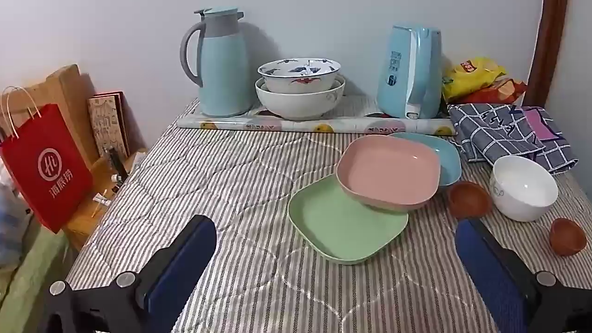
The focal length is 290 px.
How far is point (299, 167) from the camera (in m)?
0.483
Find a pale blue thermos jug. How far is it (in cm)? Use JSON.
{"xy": [223, 73], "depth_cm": 57.0}
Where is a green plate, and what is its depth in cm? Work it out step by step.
Position in the image: (347, 231)
Endpoints: (293, 196), (385, 245)
Apparent size = √((385 − 293)² + (245 − 196)²) = 104 px
Real size ≈ 14.1 cm
Depth = focal length × real size / apparent size = 290 × 14.1 / 104 = 39.3 cm
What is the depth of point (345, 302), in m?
0.282
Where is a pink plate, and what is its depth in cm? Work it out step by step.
Position in the image: (386, 173)
Endpoints: (338, 164), (438, 181)
Apparent size = √((438 − 338)² + (181 − 164)²) = 101 px
Real size ≈ 14.5 cm
Depth = focal length × real size / apparent size = 290 × 14.5 / 101 = 41.6 cm
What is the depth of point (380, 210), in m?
0.392
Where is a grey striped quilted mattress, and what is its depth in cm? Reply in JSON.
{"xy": [280, 330], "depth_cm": 24.8}
